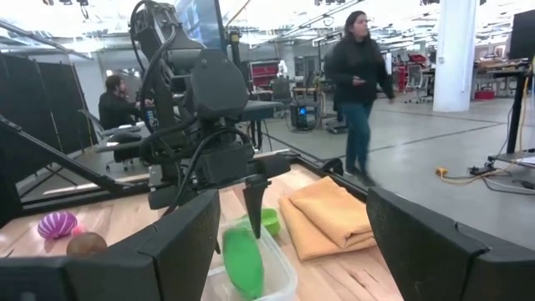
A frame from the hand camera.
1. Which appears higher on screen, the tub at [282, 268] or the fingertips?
In the photo, the fingertips appear higher than the tub at [282, 268].
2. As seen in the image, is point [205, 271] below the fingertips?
Yes.
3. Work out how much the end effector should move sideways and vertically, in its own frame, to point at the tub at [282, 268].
Shift 0.5 cm to the right and 17.7 cm down.
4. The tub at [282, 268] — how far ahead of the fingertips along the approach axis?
I'd say 14.9 cm.
